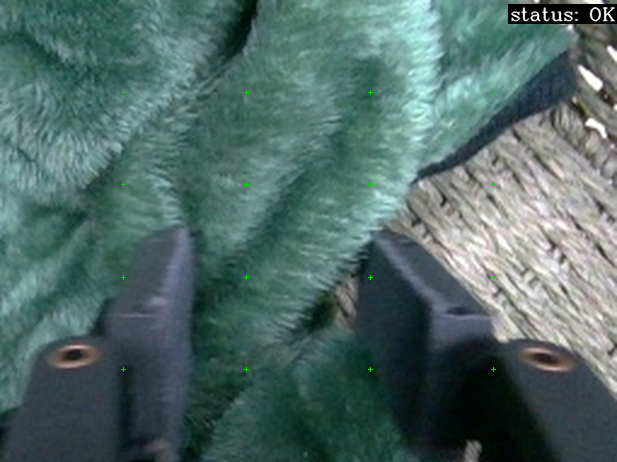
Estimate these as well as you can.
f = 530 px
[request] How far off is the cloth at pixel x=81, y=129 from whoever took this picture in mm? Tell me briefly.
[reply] Looks like 100 millimetres.
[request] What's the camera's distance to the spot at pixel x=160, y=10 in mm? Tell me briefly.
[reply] It's 95 millimetres away.
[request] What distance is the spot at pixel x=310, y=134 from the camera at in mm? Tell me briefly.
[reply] Around 99 millimetres.
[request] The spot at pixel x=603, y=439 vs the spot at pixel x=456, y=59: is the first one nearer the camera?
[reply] yes
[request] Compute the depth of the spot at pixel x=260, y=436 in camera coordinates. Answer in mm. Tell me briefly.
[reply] Looks like 101 millimetres.
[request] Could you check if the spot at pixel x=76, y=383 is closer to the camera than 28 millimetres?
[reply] no
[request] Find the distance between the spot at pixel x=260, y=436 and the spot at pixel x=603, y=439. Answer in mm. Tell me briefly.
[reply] Looks like 61 millimetres.
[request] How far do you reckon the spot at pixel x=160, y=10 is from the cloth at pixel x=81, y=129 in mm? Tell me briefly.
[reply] roughly 28 millimetres
